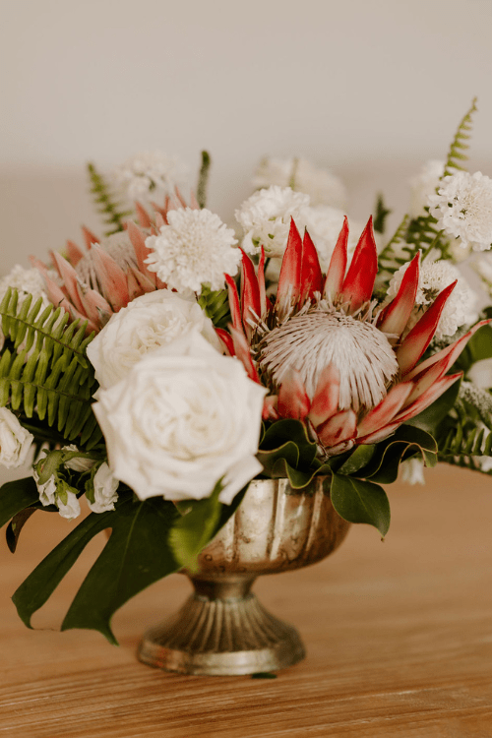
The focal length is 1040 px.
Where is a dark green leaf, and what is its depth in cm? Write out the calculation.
Pixel: (126, 563)
Edges: (83, 626), (165, 502)
Apparent size = √((165 − 83)² + (626 − 502)²) = 149 px
Actual size ≈ 8.0 cm
Distance from the camera = focal length × actual size ÷ apparent size = 1040 × 8.0 ÷ 149 = 55.8 cm
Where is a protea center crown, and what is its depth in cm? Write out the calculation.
Pixel: (338, 342)
Edges: (226, 277), (433, 401)
Apparent size = √((433 − 226)² + (401 − 277)²) = 241 px
Actual size ≈ 14.2 cm
Distance from the camera = focal length × actual size ÷ apparent size = 1040 × 14.2 ÷ 241 = 61.3 cm
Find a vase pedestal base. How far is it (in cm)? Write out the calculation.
Pixel: (221, 634)
Edges: (145, 636), (296, 632)
Apparent size = √((296 − 145)² + (636 − 632)²) = 151 px
Actual size ≈ 10.2 cm
Distance from the camera = focal length × actual size ÷ apparent size = 1040 × 10.2 ÷ 151 = 70.3 cm
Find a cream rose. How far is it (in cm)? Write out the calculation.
Pixel: (182, 422)
Edges: (105, 438), (261, 408)
Apparent size = √((261 − 105)² + (438 − 408)²) = 159 px
Actual size ≈ 8.1 cm
Distance from the camera = focal length × actual size ÷ apparent size = 1040 × 8.1 ÷ 159 = 53.0 cm
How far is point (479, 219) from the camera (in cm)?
64.2
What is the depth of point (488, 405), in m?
0.713
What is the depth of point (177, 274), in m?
0.592
